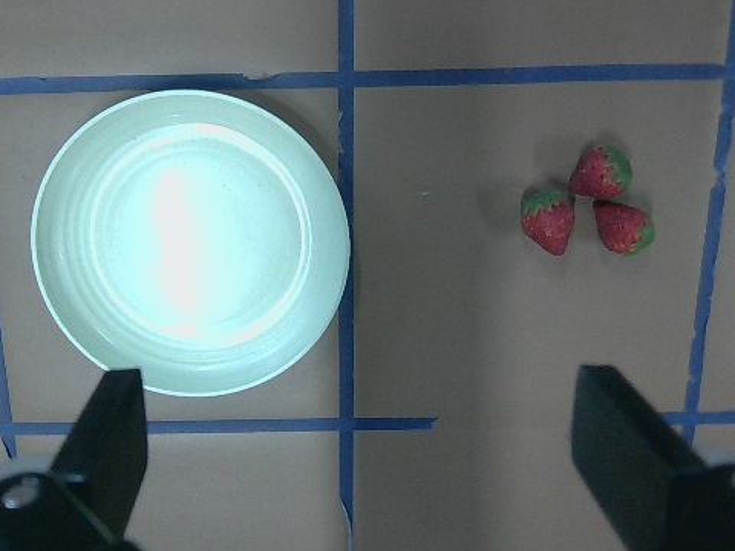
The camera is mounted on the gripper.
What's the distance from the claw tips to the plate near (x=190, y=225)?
Approx. 31.6 cm

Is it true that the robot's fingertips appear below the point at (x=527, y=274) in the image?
Yes

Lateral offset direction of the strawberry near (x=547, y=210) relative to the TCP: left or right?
Right

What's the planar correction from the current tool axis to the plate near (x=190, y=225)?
9.3 cm to the left, then 3.1 cm down

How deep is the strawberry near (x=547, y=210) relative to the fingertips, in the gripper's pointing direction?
Approx. 28.4 cm

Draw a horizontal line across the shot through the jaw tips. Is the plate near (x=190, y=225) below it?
No

